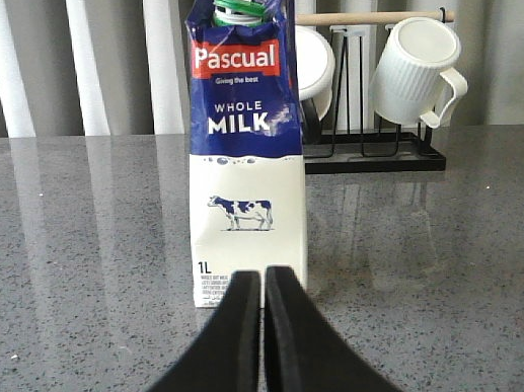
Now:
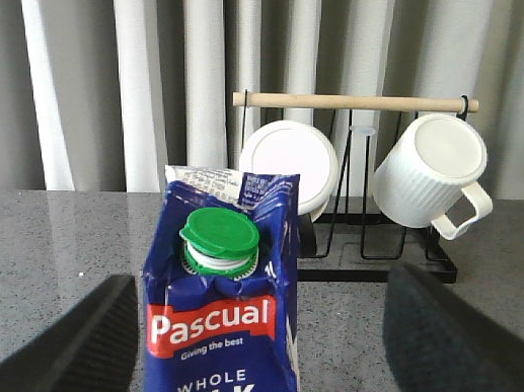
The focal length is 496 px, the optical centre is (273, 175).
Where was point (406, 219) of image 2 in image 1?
[398, 113]
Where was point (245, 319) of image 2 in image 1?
[259, 62]
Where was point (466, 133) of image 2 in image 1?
[443, 30]
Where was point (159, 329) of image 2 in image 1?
[200, 56]
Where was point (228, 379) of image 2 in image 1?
[249, 107]
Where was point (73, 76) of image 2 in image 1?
[106, 30]
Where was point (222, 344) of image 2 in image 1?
[243, 80]
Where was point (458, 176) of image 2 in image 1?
[436, 61]
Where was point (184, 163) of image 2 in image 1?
hidden
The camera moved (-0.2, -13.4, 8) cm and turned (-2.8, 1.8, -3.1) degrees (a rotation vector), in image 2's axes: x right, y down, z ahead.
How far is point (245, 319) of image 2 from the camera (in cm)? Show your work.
In image 1: (259, 62)
Lens distortion: small
Corrected for the turn = (259, 62) rotated by (2.8, -1.8, 3.1) degrees = (250, 35)
Parallax in y = 35 - 319 = -284 px
Pixels from centre = 35 - 175 = -140 px
Depth = (focal length × move down - pixels from centre × move ahead) / parallax = (496 × (-13.4) - (-140) × 8) / (-284) = (-6646.4 - (-1120)) / (-284) = -5526.4 / (-284) = 19.5 cm
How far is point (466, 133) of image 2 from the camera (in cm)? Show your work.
In image 1: (443, 30)
Lens distortion: small
Corrected for the turn = (443, 30) rotated by (2.8, -1.8, 3.1) degrees = (436, 14)
Parallax in y = 14 - 133 = -119 px
Pixels from centre = 14 - 175 = -161 px
Depth = (focal length × move down - pixels from centre × move ahead) / parallax = (496 × (-13.4) - (-161) × 8) / (-119) = (-6646.4 - (-1288)) / (-119) = -5358.4 / (-119) = 45.0 cm
